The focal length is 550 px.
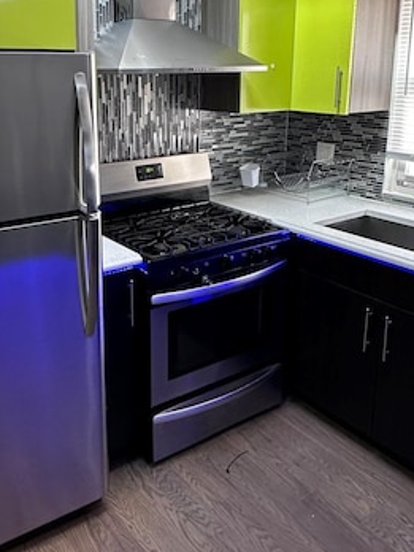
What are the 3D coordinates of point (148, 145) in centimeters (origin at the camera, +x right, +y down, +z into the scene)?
(-30, -67, 263)

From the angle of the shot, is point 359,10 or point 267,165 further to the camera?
point 267,165

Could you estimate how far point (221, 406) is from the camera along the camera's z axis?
2450 millimetres

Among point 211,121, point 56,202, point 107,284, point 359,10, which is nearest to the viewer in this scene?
point 56,202

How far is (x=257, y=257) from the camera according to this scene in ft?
7.75

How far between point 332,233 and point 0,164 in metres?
1.42

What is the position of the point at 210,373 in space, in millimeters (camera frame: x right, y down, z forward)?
(-5, 380, 2375)

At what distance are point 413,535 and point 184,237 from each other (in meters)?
1.32

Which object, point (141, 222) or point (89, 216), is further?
point (141, 222)

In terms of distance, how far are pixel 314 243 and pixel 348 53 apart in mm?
893

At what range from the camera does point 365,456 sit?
8.13 feet

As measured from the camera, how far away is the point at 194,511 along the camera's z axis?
2.16m

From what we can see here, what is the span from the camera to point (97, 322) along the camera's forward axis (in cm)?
184

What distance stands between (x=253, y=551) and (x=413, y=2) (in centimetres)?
239

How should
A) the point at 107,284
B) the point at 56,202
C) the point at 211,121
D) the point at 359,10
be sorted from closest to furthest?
the point at 56,202
the point at 107,284
the point at 359,10
the point at 211,121

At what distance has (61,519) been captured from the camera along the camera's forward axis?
207cm

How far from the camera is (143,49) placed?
2.10 meters

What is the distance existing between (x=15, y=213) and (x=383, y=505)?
1706mm

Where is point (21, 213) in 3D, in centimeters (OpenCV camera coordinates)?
(-56, -20, 158)

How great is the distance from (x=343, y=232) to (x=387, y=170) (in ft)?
1.93

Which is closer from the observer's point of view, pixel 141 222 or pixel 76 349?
pixel 76 349

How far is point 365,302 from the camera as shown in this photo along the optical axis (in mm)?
2284

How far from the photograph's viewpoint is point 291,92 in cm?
273
